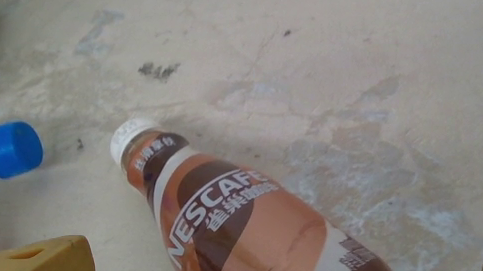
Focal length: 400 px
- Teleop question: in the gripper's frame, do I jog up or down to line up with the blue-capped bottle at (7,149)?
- down
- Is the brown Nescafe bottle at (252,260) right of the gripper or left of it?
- left
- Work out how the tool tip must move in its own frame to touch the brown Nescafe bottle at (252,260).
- 12mm left, 34mm down, 30mm forward
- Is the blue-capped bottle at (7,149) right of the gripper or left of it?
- left
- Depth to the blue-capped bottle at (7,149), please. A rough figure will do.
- 213mm
